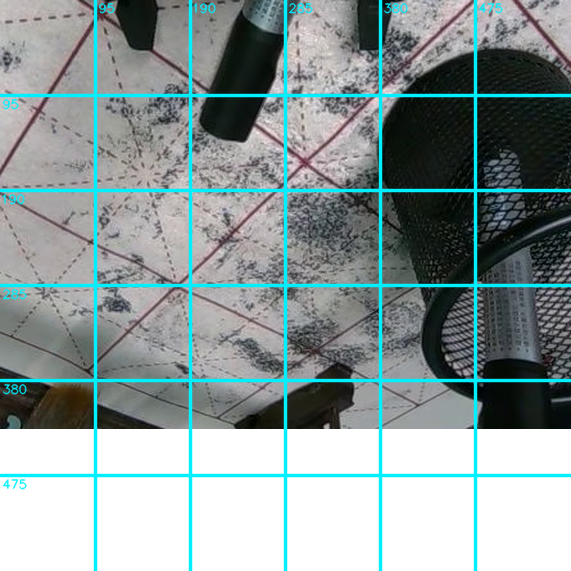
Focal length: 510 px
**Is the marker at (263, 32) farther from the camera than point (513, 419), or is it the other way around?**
The marker at (263, 32).

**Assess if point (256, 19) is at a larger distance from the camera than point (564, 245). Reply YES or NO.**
NO.

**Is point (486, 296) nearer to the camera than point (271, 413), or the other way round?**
Point (486, 296).

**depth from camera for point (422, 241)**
16.4 centimetres.

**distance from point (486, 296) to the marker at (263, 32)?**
11.5 centimetres.

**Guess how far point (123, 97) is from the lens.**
19.7 centimetres.

